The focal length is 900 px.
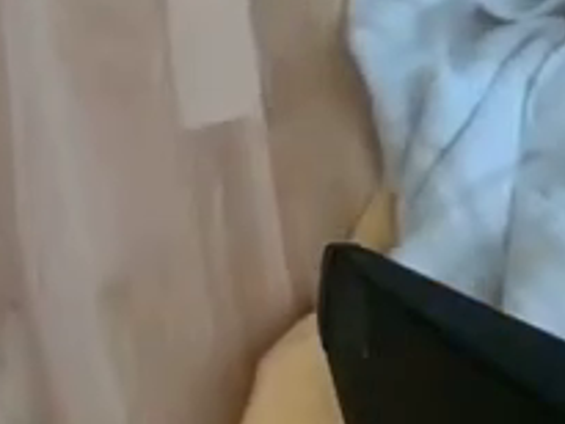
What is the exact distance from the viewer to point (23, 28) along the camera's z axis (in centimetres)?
30.5

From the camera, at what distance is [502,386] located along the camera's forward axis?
0.079 meters

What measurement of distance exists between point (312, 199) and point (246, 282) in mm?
47

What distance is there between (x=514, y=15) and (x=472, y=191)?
0.297 feet

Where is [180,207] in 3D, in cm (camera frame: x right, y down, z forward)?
(-4.0, -0.2, 35.2)

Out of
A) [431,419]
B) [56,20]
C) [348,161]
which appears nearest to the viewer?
[431,419]

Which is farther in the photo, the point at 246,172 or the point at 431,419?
the point at 246,172

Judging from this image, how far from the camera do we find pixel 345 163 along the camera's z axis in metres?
0.401

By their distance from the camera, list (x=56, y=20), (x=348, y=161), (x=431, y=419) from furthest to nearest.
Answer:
(x=348, y=161)
(x=56, y=20)
(x=431, y=419)

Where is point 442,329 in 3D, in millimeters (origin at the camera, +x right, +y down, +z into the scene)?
(14, 11, 89)

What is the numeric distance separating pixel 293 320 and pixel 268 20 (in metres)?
0.126

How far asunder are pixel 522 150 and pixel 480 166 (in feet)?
0.085

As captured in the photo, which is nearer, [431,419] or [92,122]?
[431,419]

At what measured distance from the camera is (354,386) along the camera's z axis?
0.103 m

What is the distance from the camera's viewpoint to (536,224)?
15.12 inches

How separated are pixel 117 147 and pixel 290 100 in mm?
84

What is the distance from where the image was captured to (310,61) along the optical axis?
38.6cm

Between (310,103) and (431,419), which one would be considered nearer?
(431,419)

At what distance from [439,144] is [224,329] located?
115 millimetres

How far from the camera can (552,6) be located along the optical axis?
16.55 inches

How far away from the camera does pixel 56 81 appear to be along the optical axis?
315mm

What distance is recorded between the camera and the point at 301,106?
385 millimetres

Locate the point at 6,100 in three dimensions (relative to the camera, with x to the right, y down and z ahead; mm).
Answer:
(-97, -40, 304)
